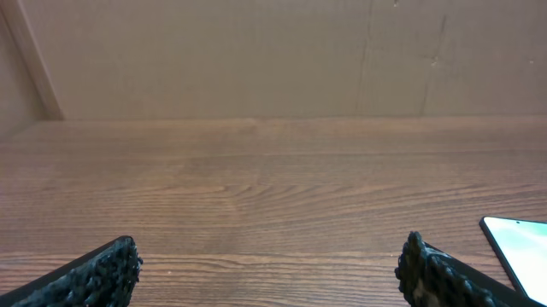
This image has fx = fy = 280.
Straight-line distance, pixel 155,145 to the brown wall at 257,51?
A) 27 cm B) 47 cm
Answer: A
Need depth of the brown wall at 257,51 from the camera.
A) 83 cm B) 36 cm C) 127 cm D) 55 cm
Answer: D
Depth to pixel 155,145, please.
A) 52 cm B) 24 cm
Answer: A
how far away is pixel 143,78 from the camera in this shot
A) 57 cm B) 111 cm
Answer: A
